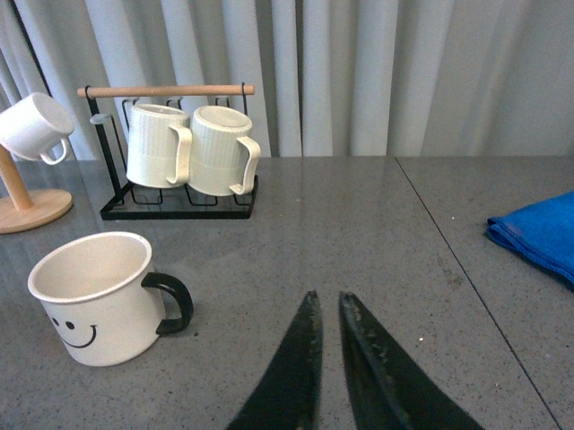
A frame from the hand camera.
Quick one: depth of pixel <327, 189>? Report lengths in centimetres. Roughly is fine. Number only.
60

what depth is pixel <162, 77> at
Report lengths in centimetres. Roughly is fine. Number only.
69

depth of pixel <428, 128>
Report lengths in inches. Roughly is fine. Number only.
28

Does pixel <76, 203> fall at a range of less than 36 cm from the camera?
No.

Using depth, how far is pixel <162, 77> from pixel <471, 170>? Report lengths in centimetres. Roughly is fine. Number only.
61

